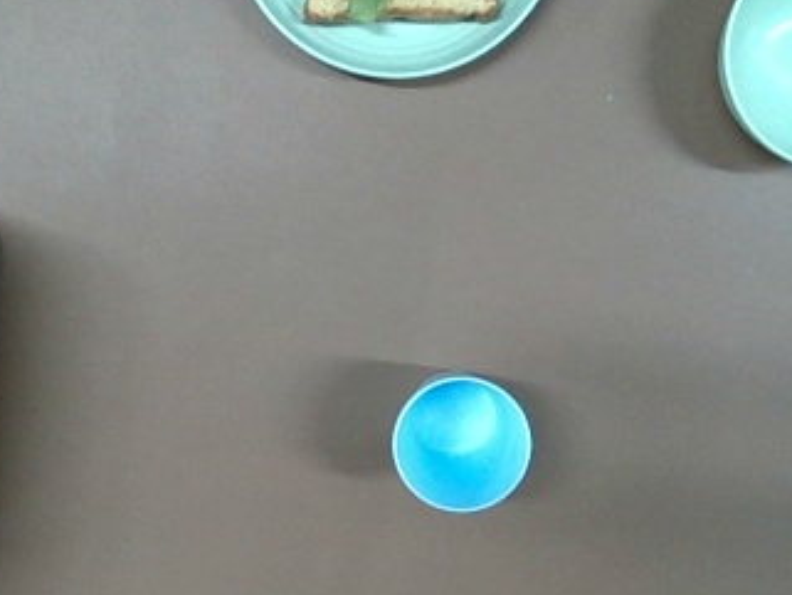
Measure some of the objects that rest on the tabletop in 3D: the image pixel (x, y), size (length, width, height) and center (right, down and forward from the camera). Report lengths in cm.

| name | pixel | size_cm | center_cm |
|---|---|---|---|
| blue cup | [460, 443] | [7.9, 6.9, 6.3] | [3.9, 8.5, 59.0] |

